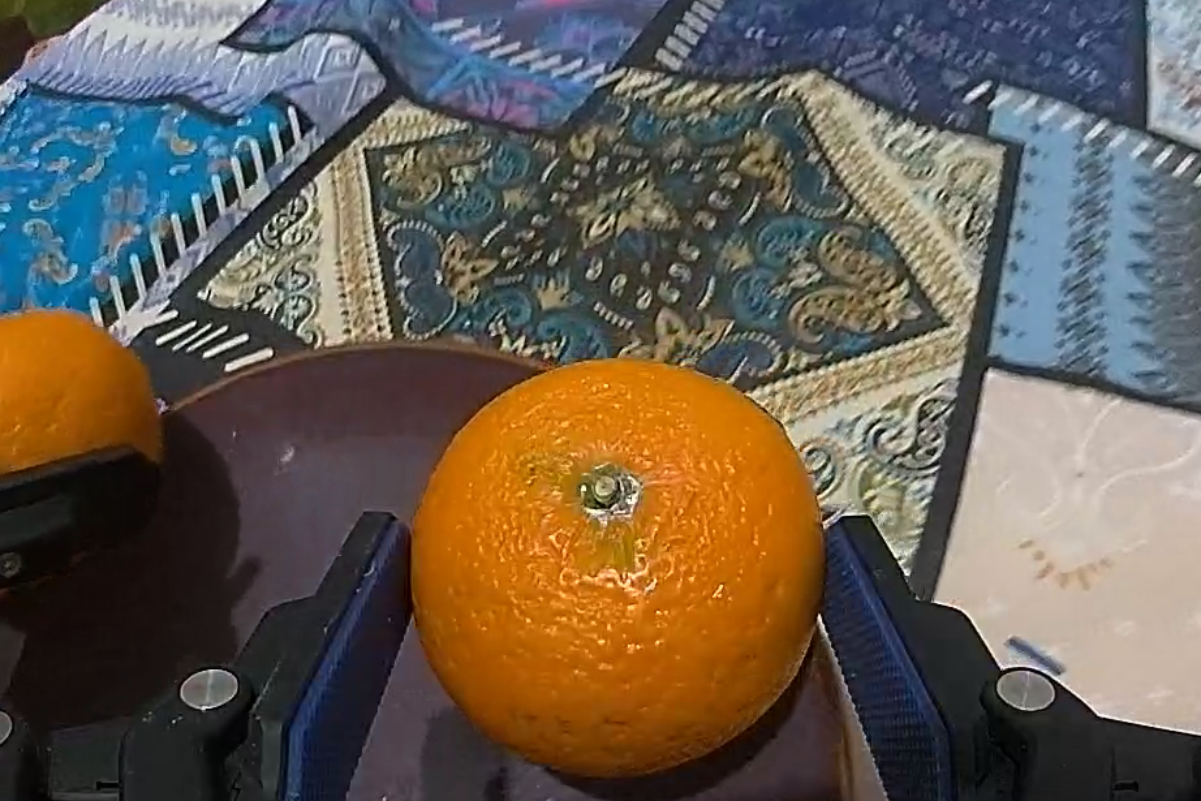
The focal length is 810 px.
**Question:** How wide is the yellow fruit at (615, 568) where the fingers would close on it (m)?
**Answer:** 0.055

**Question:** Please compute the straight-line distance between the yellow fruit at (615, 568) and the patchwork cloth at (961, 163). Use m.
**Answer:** 0.220

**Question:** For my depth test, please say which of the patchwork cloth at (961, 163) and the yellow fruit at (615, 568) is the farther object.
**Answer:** patchwork cloth

